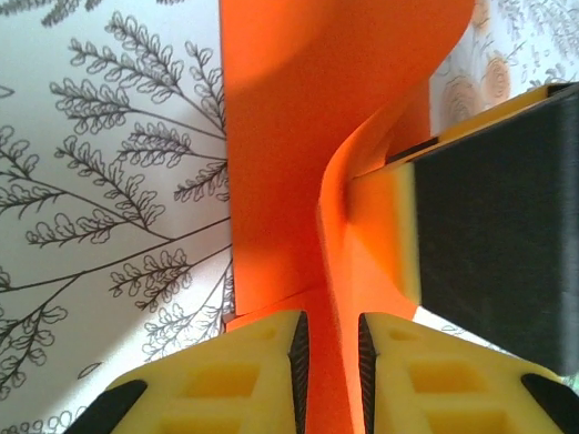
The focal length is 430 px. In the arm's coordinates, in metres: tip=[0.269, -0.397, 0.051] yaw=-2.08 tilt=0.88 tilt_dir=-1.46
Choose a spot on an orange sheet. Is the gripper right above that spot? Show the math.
Orange sheet: at (317, 54)
Spot straight below the gripper: (243, 299)
Gap right in the image ≈ 0.026 m
Gap up in the image ≈ 0.072 m
Image right, in the arm's axes = (cos(yaw), sin(yaw)) = (cos(-2.08), sin(-2.08)) = (-0.487, -0.873)
Image up, in the arm's axes = (-sin(yaw), cos(yaw)) = (0.873, -0.487)
Move = gap right · image right + gap up · image up = 0.026 · (-0.487, -0.873) + 0.072 · (0.873, -0.487) = (0.050, -0.058) m
New position = tip + move = (0.269, -0.397) + (0.050, -0.058) = (0.319, -0.455) m
Length of the move = √(0.050² + (-0.058)²) = 0.077 m
Lined up (within 0.02 m)? 0.077 ≥ 0.02, so no
